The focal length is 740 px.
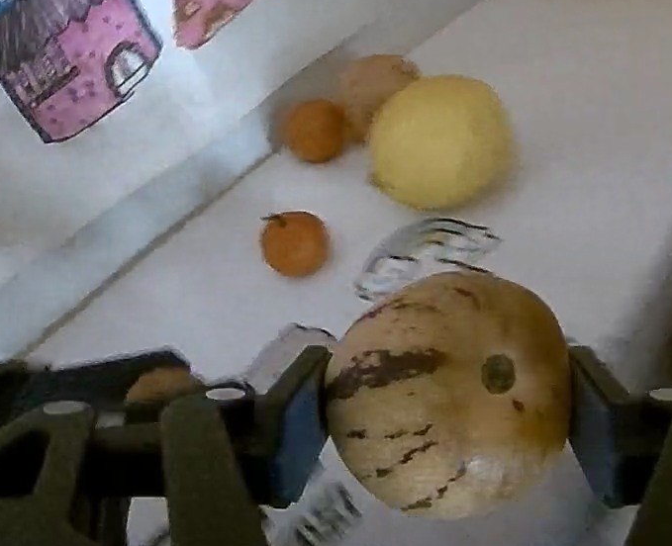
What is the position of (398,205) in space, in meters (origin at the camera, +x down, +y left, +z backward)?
(-0.031, -0.028, -0.335)

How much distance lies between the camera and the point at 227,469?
80 mm

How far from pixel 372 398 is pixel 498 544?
10.7 centimetres

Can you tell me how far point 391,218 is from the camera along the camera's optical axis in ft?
1.083

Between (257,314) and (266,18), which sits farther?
(266,18)

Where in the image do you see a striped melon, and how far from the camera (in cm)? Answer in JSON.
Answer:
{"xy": [448, 396], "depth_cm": 11.4}

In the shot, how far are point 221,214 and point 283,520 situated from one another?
0.633 feet

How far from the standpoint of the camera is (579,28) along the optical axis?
39.2 cm

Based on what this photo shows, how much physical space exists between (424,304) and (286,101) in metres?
0.298

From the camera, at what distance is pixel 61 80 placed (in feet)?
1.045

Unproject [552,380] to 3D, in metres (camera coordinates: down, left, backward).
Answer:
(0.018, -0.036, -0.119)

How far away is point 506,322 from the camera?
0.397 feet

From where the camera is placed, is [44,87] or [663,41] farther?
[663,41]

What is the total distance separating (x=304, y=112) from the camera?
37.5 cm

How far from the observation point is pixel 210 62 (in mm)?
354

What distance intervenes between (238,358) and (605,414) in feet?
0.699

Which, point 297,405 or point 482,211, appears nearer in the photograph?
point 297,405

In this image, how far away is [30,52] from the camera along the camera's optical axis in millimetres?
305
